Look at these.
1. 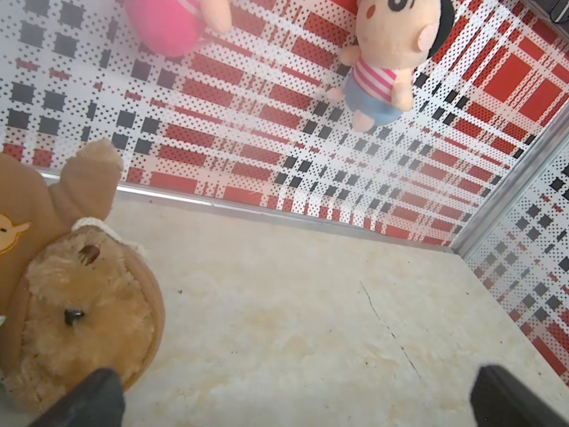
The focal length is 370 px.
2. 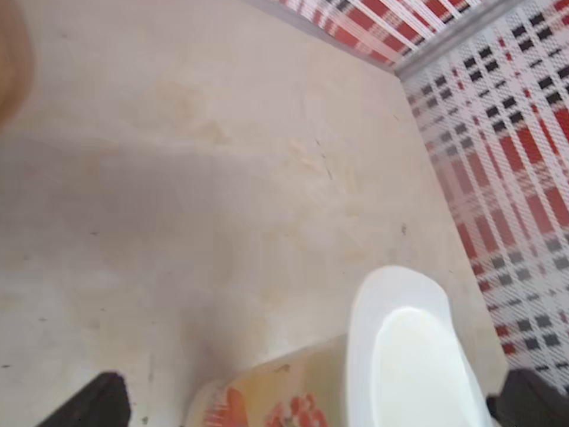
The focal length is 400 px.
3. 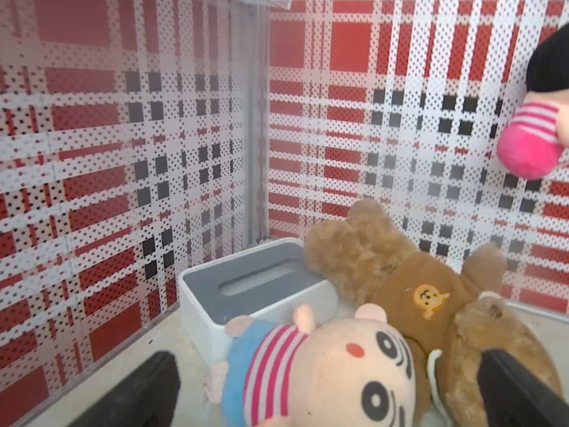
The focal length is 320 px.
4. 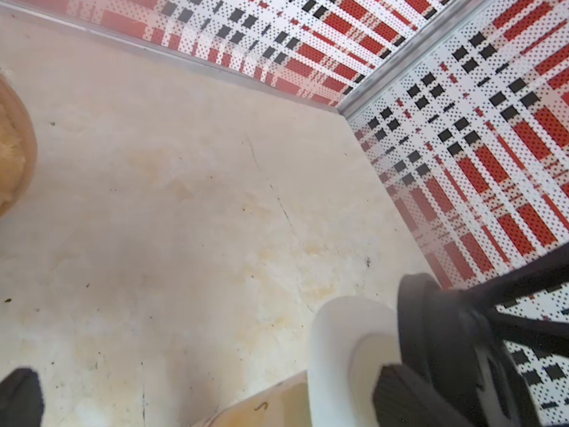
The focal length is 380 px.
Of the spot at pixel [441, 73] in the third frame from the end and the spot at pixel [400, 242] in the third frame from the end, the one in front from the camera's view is the spot at pixel [400, 242] in the third frame from the end.
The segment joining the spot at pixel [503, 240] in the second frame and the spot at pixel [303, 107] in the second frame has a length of 49.5cm.
